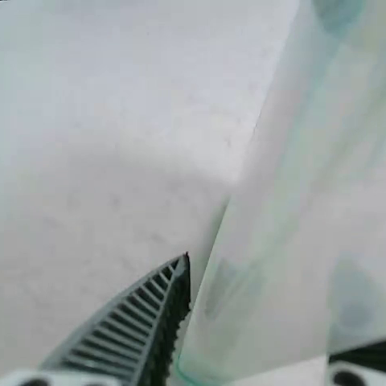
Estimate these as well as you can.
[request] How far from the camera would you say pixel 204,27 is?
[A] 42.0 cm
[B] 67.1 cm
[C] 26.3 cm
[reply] [C]
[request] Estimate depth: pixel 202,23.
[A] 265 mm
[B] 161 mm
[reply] [A]
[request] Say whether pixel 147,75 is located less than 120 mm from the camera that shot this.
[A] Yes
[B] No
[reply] [B]
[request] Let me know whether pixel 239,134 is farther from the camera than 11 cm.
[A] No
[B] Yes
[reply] [B]
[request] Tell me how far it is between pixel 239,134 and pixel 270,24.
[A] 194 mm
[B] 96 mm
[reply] [B]
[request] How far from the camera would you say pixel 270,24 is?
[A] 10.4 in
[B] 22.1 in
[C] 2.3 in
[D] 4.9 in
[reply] [A]
